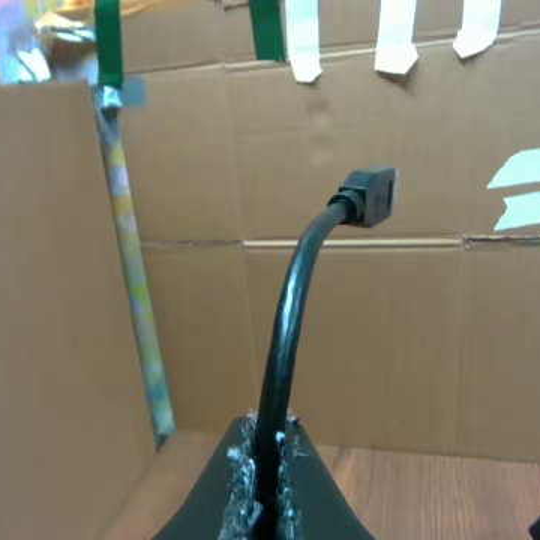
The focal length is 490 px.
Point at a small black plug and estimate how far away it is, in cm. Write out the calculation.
Pixel: (371, 182)
Endpoints: (358, 226), (366, 170)
Size in the image = √((366 - 358)² + (226 - 170)²) = 57 px
True size ≈ 1.8 cm
Depth = focal length · true size / size in the image = 490 · 1.8 / 57 = 15.5 cm
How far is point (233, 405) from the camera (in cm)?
104.2
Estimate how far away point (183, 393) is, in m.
1.066
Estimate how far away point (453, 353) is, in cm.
88.2
